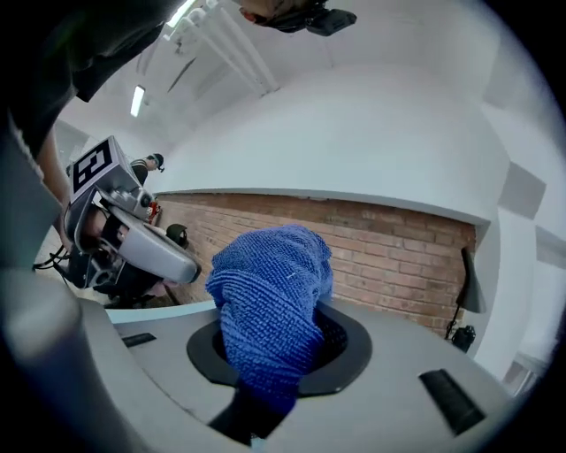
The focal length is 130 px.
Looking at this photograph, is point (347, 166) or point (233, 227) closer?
point (347, 166)

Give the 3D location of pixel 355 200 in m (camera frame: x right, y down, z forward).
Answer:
(0.362, -0.126, 0.624)

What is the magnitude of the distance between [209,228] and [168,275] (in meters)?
1.285

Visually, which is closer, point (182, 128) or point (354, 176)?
point (354, 176)

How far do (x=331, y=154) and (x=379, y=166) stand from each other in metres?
0.260

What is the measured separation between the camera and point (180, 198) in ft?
5.956

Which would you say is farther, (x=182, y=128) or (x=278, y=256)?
(x=182, y=128)

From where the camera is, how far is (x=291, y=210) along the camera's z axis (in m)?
0.845

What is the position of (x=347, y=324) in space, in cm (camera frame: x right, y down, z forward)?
(3.6, 5.6, 6.1)

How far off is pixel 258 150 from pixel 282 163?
29.2 centimetres

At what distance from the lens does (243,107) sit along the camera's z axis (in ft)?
4.329

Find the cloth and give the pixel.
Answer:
(270, 310)

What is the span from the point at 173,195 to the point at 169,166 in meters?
0.999

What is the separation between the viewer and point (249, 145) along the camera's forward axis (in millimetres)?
1006

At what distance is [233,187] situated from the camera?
0.974m

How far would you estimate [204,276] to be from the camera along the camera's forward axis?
1095mm

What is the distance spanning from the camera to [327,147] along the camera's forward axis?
67.5 centimetres

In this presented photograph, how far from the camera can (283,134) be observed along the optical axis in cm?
85.8
